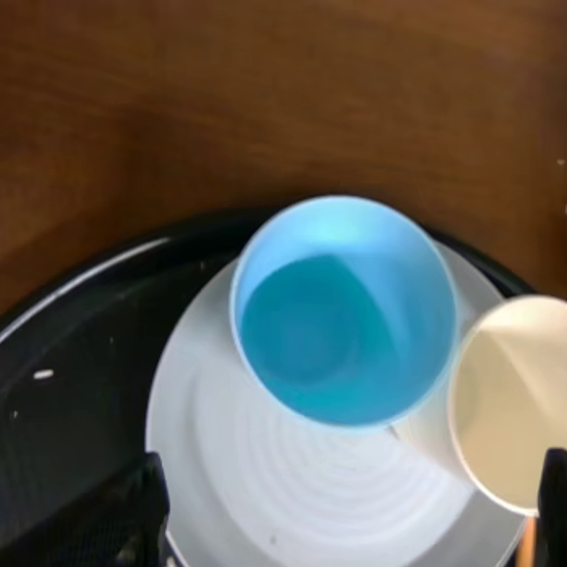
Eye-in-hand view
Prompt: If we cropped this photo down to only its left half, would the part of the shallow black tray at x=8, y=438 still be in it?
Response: yes

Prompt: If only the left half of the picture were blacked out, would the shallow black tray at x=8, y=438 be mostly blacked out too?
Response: yes

